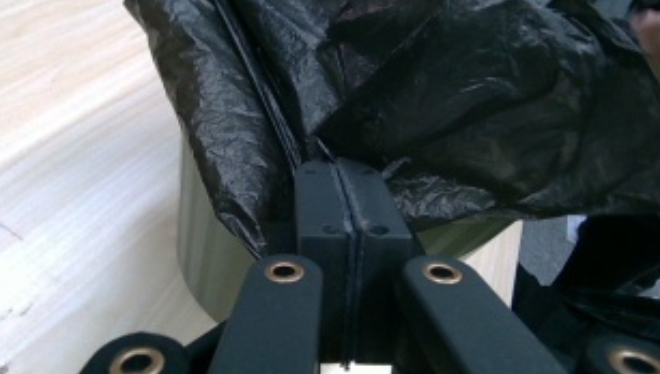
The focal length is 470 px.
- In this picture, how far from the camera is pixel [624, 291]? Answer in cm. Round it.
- 67 centimetres
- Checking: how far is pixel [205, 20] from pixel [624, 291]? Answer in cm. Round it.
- 71 centimetres
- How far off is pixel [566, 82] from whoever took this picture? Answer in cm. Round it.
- 12 centimetres
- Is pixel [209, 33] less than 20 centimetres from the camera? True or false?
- True
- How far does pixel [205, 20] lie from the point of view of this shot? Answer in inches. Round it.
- 6 inches
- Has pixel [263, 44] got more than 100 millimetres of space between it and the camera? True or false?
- True
